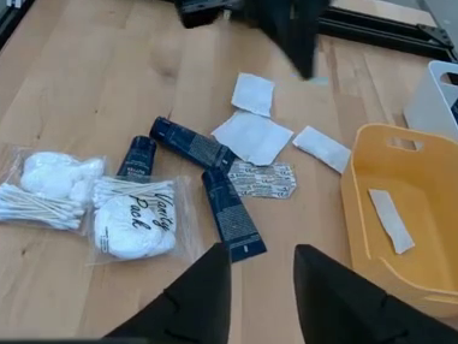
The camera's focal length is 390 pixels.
the yellow tray @ (457, 274) vertical misalignment, end effector frame - down: 6.9 inches
side offset the yellow tray @ (457, 274) - right: 9.4 inches
the dark blue shave butter tube @ (238, 232) distance along gripper axis - 10.5 inches
depth reading for the yellow tray @ (457, 274) - 16.8 inches
